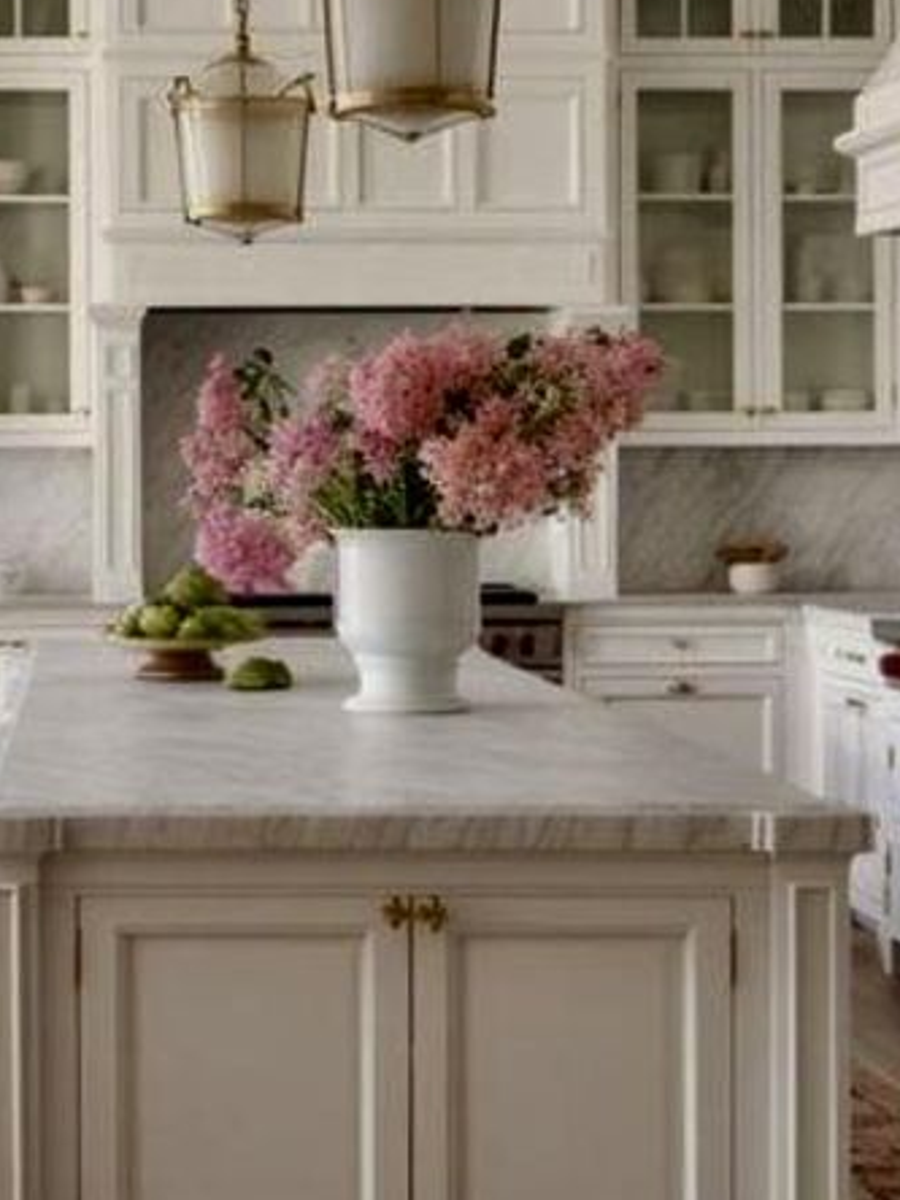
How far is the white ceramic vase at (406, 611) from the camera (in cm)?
366.0
